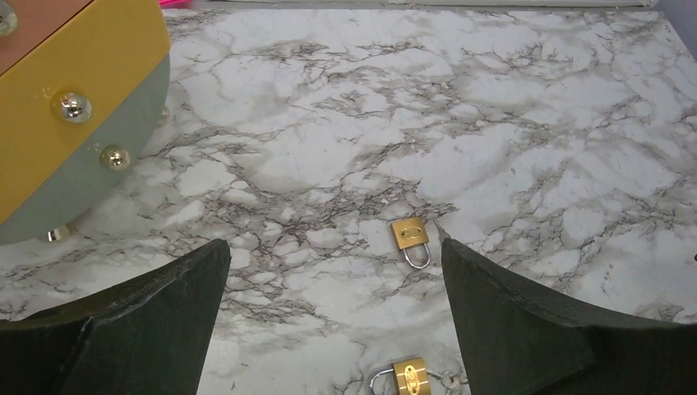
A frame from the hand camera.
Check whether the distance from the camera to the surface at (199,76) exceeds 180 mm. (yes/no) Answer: Yes.
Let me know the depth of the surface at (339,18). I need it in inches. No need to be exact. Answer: 20 in.
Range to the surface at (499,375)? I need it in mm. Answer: 93 mm.
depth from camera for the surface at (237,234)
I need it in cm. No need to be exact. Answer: 37 cm.
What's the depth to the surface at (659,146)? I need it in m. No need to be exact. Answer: 0.54 m.
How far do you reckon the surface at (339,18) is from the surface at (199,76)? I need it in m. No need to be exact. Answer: 0.22 m.
